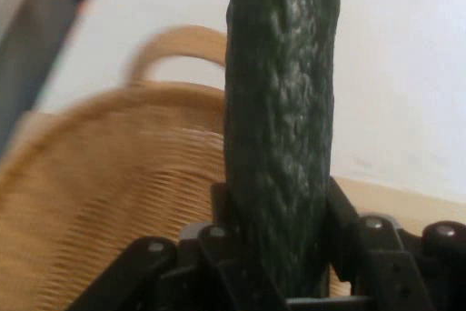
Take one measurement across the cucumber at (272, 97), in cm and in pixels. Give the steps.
Physical size ≈ 3.0 cm
Edge pixels: (226, 95), (333, 100)
Apparent size = sqrt((333 - 226)^2 + (100 - 95)^2) = 107 px
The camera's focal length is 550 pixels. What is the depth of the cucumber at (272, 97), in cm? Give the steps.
Distance from the camera = focal length * physical size / apparent size = 550 * 3.0 / 107 = 15.4 cm
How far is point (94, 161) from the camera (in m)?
0.45
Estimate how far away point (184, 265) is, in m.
0.14
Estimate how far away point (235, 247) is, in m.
0.13
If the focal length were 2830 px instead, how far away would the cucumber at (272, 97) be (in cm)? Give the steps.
Distance from the camera = focal length * physical size / apparent size = 2830 * 3.0 / 107 = 79.3 cm
